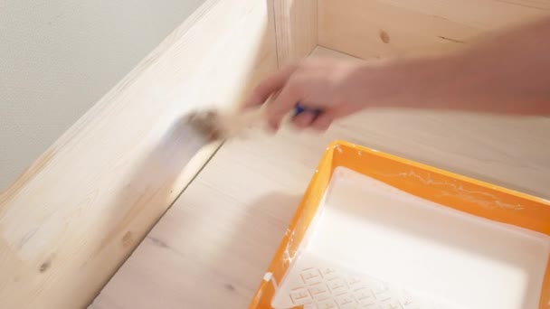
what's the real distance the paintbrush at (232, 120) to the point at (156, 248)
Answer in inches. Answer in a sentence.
The distance separating the paintbrush at (232, 120) and the point at (156, 248) is roughly 7.8 inches.

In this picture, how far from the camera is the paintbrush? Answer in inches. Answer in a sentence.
The paintbrush sits 38.8 inches from the camera.

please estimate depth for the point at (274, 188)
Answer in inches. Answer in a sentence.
Judging by eye, the point at (274, 188) is 41.7 inches from the camera.

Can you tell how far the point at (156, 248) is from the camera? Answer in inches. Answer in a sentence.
The point at (156, 248) has a depth from the camera of 39.7 inches.

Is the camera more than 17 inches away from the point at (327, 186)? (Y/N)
Y

